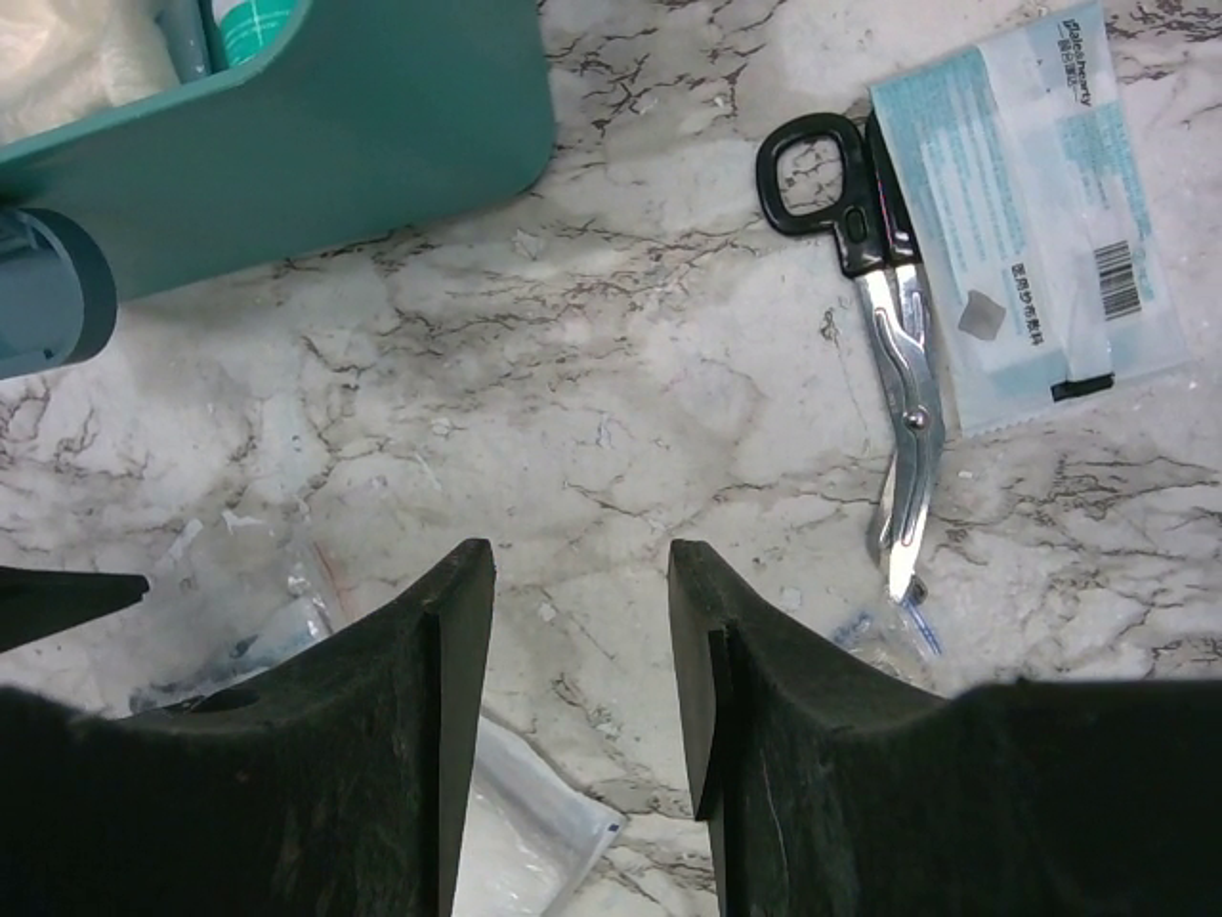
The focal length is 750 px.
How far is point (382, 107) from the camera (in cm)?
15.4
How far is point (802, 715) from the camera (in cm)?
6.5
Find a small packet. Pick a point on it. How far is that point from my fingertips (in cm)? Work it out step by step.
Where the fingertips would meet: pixel (580, 554), depth ~ 14.9 cm
Small packet: pixel (1007, 138), depth ~ 19.4 cm
Ahead = object depth - fingertip depth = 19.4 - 14.9 = 4.5 cm
Right of the fingertips ~ 10.9 cm
Down from the fingertips ~ -10.3 cm
Total distance = sqrt(ahead**2 + right**2 + down**2) = sqrt(4.5**2 + 10.9**2 + (-10.3)**2) = 15.7 cm
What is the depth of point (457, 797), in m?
0.11
